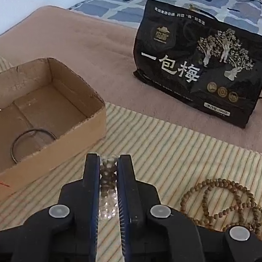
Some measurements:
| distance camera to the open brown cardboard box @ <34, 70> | 16 in |
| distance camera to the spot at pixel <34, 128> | 15 in |
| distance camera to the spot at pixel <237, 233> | 3 in |
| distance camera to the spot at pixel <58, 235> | 3 in |
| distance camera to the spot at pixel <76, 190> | 4 in |
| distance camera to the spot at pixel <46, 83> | 17 in |
